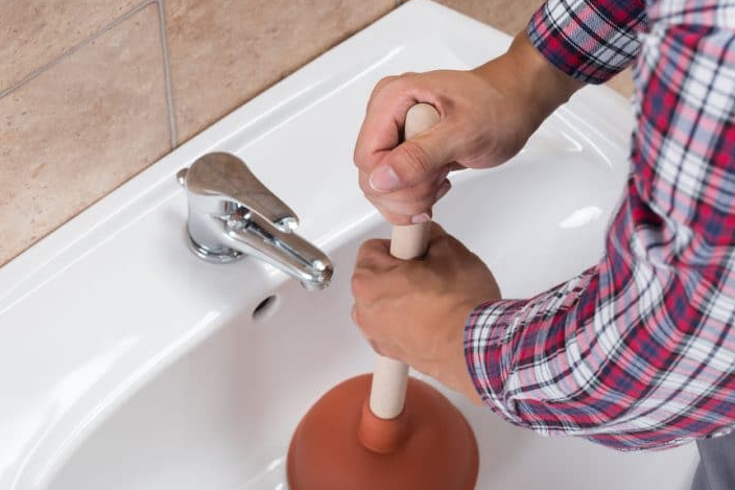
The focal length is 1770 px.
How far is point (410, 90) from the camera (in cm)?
122.1
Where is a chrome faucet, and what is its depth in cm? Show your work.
Pixel: (246, 220)
Endpoints: (180, 170), (328, 283)
Apparent span = sqrt((328 - 180)**2 + (283 - 170)**2) = 186 px
True span ~ 13.9 cm
Depth = focal length * true span / apparent span = 1770 * 13.9 / 186 = 132.3 cm
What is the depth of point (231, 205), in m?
1.322
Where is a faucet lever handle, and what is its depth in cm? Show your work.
Pixel: (237, 188)
Endpoints: (193, 163), (298, 222)
Apparent span = sqrt((298 - 193)**2 + (222 - 163)**2) = 120 px
True span ~ 8.8 cm
Depth = focal length * true span / apparent span = 1770 * 8.8 / 120 = 129.8 cm
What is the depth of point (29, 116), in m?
1.301
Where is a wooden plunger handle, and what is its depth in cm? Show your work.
Pixel: (403, 250)
Endpoints: (384, 417), (423, 102)
Apparent span = sqrt((423 - 384)**2 + (417 - 102)**2) = 317 px
True span ~ 23.9 cm
Depth = focal length * true span / apparent span = 1770 * 23.9 / 317 = 133.4 cm
